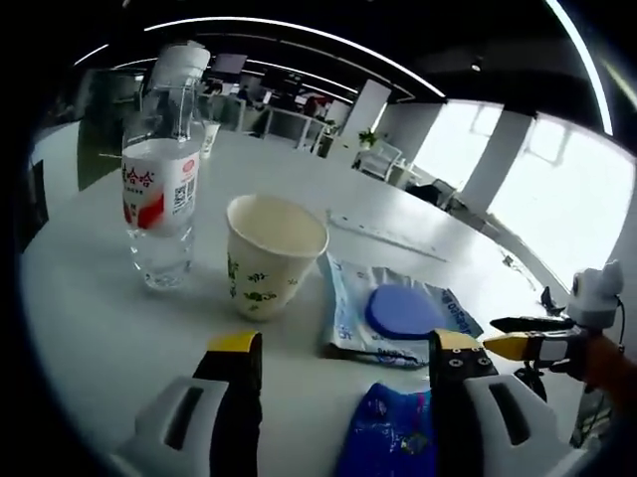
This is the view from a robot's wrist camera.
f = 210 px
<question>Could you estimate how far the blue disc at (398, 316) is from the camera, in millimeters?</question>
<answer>The blue disc at (398, 316) sits about 206 millimeters away.</answer>
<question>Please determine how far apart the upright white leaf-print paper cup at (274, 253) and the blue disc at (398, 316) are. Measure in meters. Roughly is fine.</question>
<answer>About 0.15 meters apart.</answer>
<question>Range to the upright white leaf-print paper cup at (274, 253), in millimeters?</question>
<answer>The depth is 109 millimeters.</answer>
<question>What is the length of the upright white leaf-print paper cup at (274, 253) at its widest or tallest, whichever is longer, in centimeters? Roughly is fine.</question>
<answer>It comes to about 9 centimeters.</answer>
